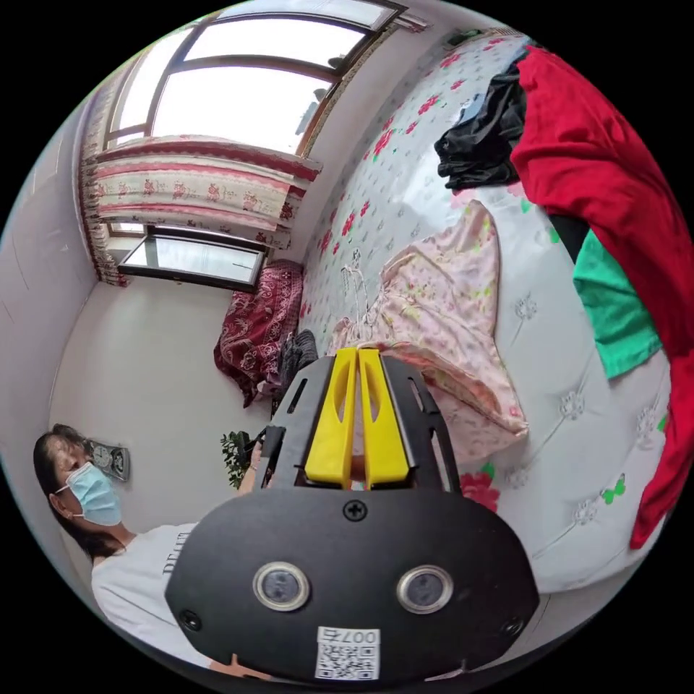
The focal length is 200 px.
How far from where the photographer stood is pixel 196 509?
3.215ft

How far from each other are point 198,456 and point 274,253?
5.843ft

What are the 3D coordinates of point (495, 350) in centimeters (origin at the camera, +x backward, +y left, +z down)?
(-23.3, -20.0, -0.6)

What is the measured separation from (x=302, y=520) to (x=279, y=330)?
4.784ft

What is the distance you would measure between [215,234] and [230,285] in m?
0.636

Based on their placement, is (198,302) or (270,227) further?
(198,302)

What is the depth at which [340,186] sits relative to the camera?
1088 mm

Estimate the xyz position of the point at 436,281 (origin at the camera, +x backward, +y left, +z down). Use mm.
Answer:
(-339, -162, -134)

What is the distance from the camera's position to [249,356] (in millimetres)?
1317

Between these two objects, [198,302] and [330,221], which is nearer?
[330,221]

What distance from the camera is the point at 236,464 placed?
1014 millimetres

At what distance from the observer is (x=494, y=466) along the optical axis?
0.199 metres

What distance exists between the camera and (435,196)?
0.368m

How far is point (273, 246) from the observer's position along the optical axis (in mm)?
1425

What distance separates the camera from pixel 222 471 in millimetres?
1206

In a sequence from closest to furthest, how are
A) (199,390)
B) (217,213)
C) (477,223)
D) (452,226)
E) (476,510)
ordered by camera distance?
1. (476,510)
2. (477,223)
3. (452,226)
4. (217,213)
5. (199,390)

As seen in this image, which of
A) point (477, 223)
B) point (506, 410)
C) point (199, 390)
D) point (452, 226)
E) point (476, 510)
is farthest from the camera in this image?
point (199, 390)

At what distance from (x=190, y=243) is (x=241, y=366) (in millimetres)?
1365

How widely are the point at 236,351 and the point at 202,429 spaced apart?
696mm

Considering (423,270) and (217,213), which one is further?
(217,213)

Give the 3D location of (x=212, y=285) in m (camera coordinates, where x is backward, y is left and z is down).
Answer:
(-1.340, 1.068, -0.542)

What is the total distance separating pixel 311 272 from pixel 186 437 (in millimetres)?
1584

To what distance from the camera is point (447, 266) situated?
0.319 metres
